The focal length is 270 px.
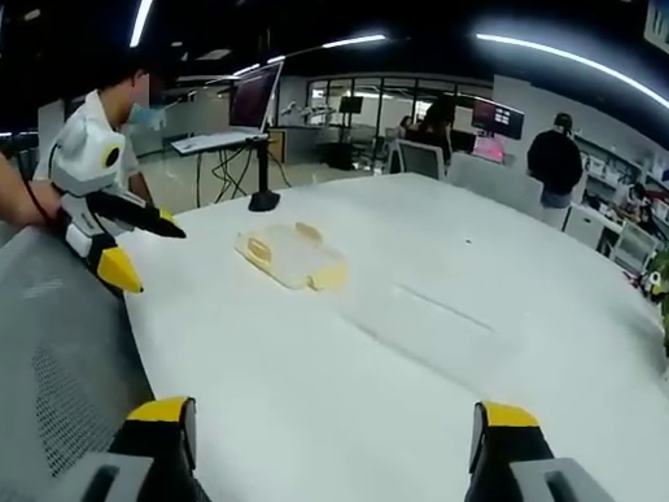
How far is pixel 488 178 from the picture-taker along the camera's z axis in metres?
1.024

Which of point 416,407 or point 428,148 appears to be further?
point 428,148

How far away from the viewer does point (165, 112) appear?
392.9 centimetres

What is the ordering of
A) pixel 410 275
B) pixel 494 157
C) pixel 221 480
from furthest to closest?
pixel 494 157 > pixel 410 275 > pixel 221 480

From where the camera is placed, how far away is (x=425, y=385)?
22.5 centimetres

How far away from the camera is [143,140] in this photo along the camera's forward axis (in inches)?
151.44

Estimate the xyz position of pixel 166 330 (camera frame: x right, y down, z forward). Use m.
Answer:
(-0.187, 0.085, 0.254)

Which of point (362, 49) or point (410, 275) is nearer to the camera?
point (410, 275)

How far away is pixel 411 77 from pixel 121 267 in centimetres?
585.3

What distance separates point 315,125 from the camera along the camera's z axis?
5024 mm

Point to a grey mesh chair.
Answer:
[29,367]

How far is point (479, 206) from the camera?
2.759ft

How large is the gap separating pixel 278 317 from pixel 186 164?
4532 millimetres

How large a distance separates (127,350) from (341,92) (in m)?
6.144

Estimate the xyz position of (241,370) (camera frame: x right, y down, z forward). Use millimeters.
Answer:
(-86, 109, 225)

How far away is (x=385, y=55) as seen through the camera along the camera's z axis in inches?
176.46

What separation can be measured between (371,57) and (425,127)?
13.842 feet

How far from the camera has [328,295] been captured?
0.341m
